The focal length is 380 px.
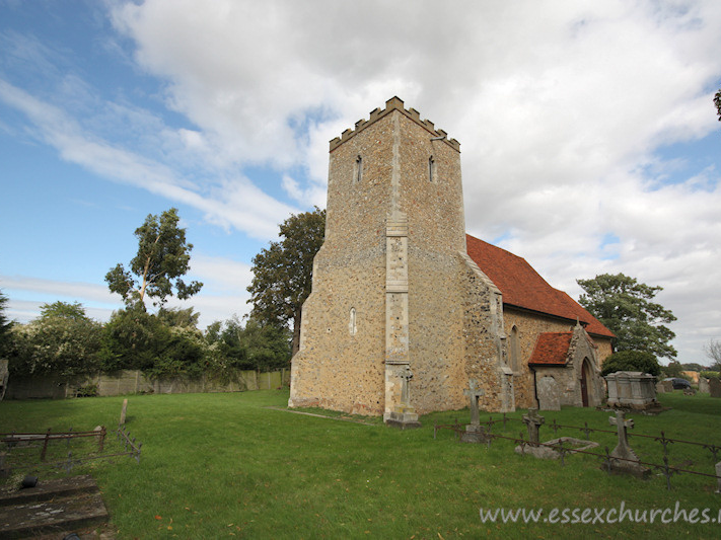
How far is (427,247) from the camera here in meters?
16.8

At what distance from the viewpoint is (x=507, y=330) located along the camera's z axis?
58.2 ft

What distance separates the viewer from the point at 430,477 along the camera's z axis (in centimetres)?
718

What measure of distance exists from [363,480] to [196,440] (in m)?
5.46

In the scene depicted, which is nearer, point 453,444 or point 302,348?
point 453,444

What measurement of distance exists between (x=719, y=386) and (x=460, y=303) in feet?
62.1

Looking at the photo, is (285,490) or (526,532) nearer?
(526,532)

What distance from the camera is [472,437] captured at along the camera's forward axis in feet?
32.9

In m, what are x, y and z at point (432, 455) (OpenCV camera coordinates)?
(1.69, 4.31, 8.73)

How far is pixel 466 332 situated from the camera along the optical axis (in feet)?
55.9

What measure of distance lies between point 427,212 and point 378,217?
2.52m

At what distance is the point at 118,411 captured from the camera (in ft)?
52.5

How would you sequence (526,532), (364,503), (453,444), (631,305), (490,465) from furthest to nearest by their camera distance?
1. (631,305)
2. (453,444)
3. (490,465)
4. (364,503)
5. (526,532)

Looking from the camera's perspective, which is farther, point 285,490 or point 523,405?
point 523,405

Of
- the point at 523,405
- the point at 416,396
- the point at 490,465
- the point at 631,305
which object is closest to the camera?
the point at 490,465

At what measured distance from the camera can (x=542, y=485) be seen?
6577 mm

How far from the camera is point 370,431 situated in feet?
38.5

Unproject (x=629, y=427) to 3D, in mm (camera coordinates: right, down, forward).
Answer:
(5287, 3078, 7205)

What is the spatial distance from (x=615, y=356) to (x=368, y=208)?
47.1 feet

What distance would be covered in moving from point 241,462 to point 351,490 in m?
2.89

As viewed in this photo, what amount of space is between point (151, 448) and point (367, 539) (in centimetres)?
700

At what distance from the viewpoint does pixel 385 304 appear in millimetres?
14809

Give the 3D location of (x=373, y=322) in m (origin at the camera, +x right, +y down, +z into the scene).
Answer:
(0.57, 2.14, 15.38)
